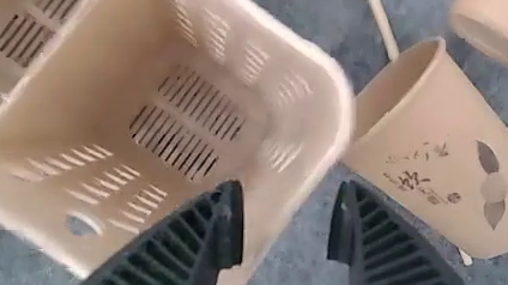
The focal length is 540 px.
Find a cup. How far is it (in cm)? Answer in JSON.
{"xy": [446, 157], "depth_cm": 22.4}
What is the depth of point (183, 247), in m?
0.105
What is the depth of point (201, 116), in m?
0.279
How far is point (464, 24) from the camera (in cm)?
27.5
